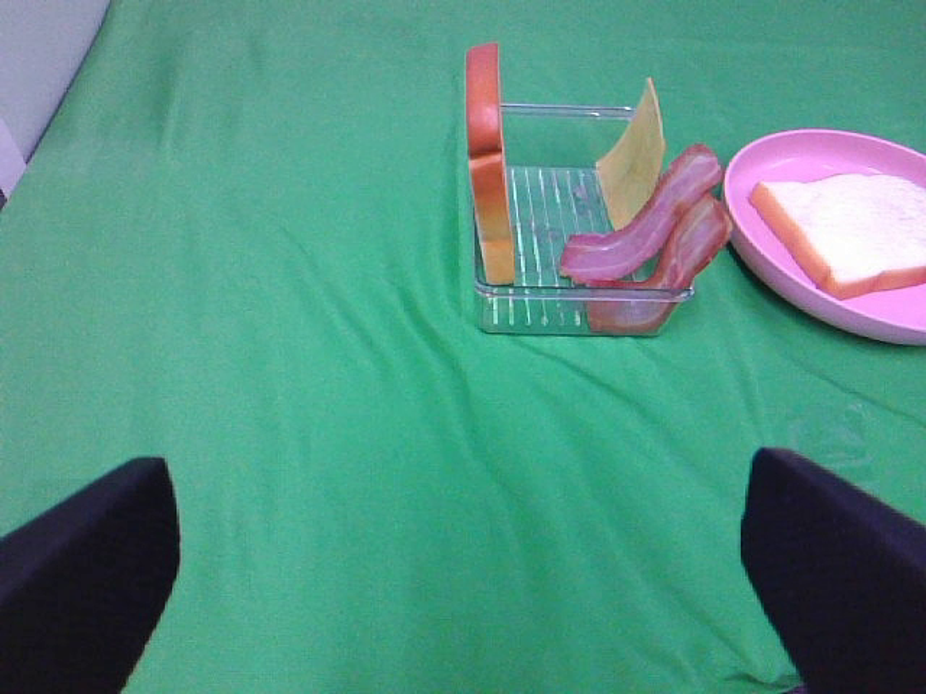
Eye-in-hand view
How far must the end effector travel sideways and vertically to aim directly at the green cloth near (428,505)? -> 1.4 cm to the left, 15.9 cm down
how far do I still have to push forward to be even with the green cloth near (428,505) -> about 22.1 cm
